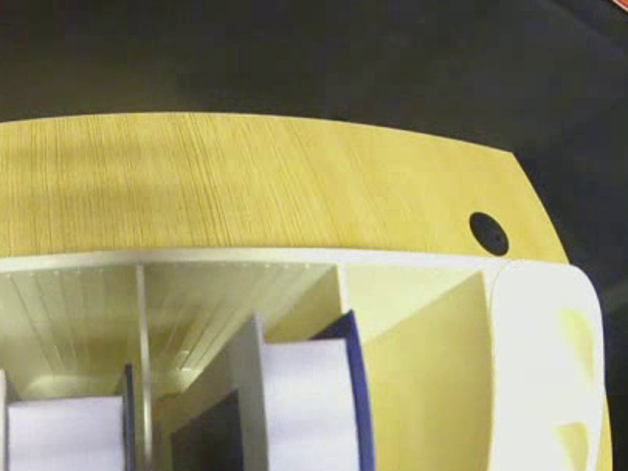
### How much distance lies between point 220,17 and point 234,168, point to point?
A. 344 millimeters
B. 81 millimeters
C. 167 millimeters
C

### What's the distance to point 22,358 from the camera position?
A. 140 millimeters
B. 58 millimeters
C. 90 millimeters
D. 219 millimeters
D

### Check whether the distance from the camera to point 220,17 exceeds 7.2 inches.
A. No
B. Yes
B

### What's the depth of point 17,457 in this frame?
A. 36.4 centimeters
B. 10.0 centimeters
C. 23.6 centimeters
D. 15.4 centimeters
B

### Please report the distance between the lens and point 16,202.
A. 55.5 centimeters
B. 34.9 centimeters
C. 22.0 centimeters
B

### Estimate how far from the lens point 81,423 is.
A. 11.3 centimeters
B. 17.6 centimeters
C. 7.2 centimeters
A

